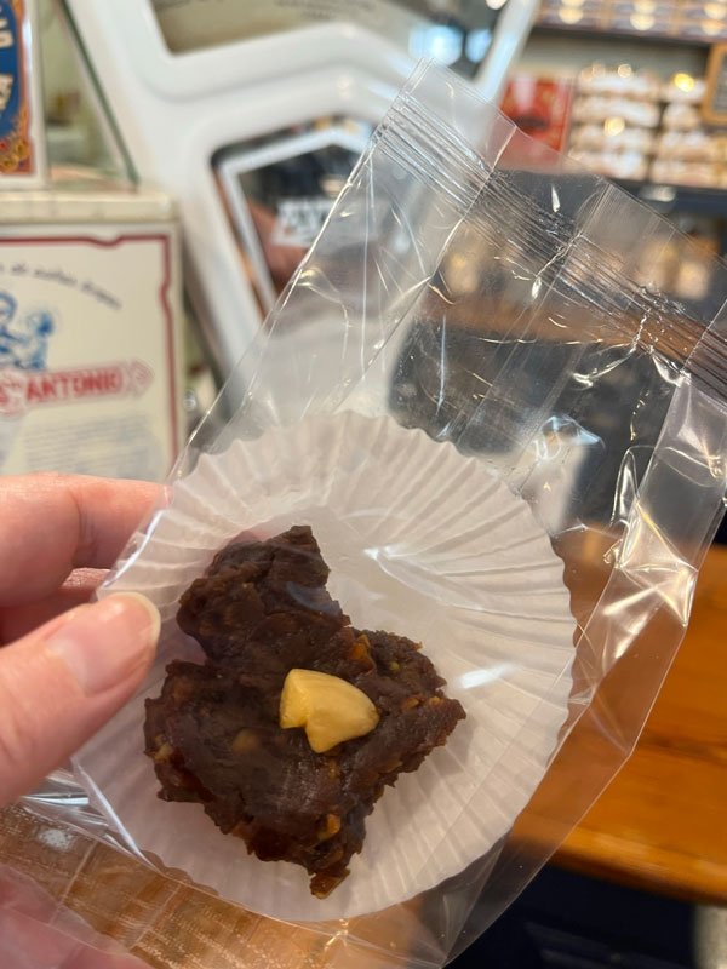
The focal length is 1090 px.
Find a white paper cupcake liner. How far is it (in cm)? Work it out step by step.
Location: (384, 579)
Edges: (297, 917), (421, 434)
Size in the image = sqrt((421 - 297)^2 + (917 - 434)^2) = 499 px
True size ≈ 8.6 cm
Depth = focal length * true size / size in the image = 1090 * 8.6 / 499 = 18.8 cm
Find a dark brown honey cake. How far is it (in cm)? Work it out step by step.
Location: (276, 762)
Edges: (146, 726), (444, 740)
Size in the image = sqrt((444 - 146)^2 + (740 - 726)^2) = 298 px
True size ≈ 4.7 cm
Depth = focal length * true size / size in the image = 1090 * 4.7 / 298 = 17.2 cm
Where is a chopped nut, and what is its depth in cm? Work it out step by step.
Location: (325, 709)
Edges: (282, 692), (373, 727)
Size in the image = sqrt((373 - 282)^2 + (727 - 692)^2) = 97 px
True size ≈ 1.5 cm
Depth = focal length * true size / size in the image = 1090 * 1.5 / 97 = 16.9 cm
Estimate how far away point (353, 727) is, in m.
0.171
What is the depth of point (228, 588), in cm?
17.3
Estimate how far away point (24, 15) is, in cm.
28.1
